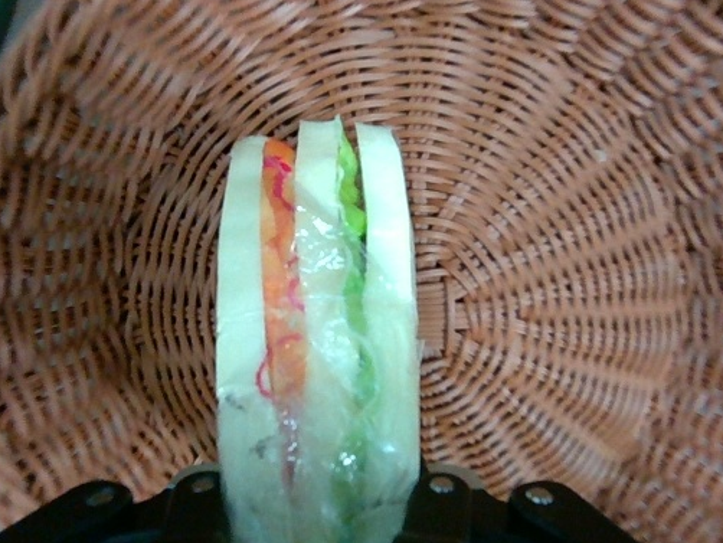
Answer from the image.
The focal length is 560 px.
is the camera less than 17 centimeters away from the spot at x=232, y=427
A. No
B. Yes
B
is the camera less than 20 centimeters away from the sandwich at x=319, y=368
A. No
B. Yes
B
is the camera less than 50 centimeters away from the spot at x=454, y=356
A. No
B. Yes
B
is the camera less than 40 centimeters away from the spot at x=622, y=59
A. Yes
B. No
A
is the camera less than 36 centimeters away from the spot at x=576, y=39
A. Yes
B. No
A
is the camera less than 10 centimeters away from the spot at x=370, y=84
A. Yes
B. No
B
